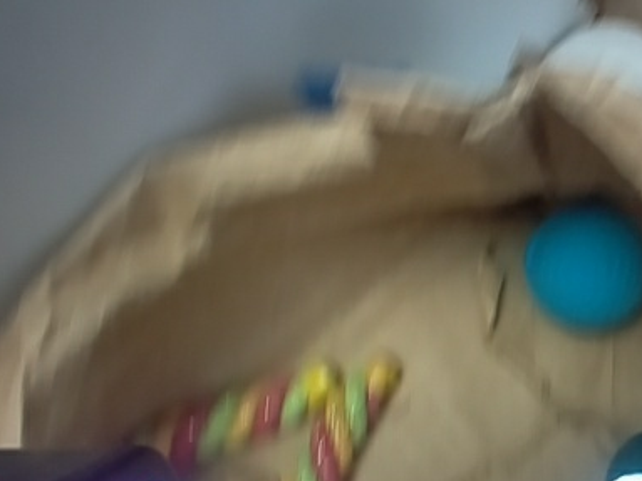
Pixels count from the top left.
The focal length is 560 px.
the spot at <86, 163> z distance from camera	13.9 centimetres
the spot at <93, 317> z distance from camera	13.9 centimetres
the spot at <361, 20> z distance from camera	16.1 centimetres
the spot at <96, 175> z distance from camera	14.2 centimetres
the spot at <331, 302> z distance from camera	21.5 centimetres
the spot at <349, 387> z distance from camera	19.5 centimetres
